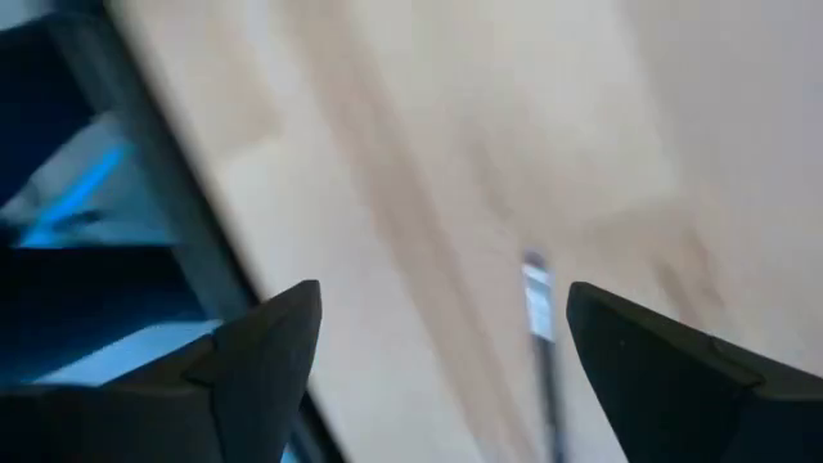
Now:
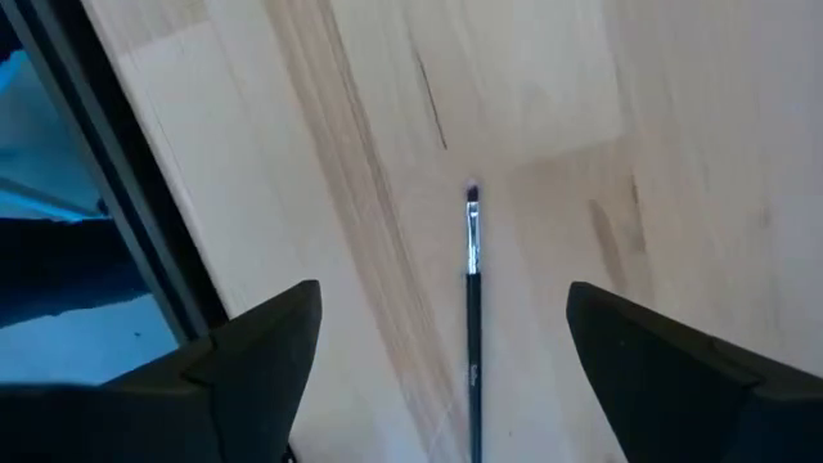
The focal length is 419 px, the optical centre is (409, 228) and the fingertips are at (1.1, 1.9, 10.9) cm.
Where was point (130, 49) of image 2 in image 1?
[220, 164]
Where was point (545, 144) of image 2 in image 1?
[602, 205]
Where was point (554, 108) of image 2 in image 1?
[605, 169]
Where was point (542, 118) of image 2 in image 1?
[594, 180]
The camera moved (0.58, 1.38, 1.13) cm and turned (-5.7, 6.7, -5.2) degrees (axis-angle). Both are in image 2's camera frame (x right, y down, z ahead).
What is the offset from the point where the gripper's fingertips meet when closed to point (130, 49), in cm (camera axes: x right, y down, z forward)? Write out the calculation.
Same point in image 1: (220, 164)
Lens distortion: small
Corrected for the turn = (220, 164) rotated by (5.7, -6.7, 5.2) degrees = (161, 94)
Disparity in y = 94 - 49 = 45 px
Pixels from centre = 94 - 228 = -134 px
Depth = (focal length × move down - pixels from centre × move ahead) / disparity = (419 × 1.38 - (-134) × 1.13) / 45 = (578.22 - (-151.42)) / 45 = 729.64 / 45 = 16.2 cm
Right of the camera = (x - centre x) × depth / focal length = (130 - 409) × 16.2 / 419 = -10.8 cm
Down from the camera = (y - centre y) × depth / focal length = (49 - 228) × 16.2 / 419 = -6.9 cm
Offset = (right, down, depth) - fingertips = (-10.8, -6.9, 16.2) - (1.1, 1.9, 10.9) = (-11.9, -8.8, 5.3) cm
If I closed now, would that point be between the fingertips? no
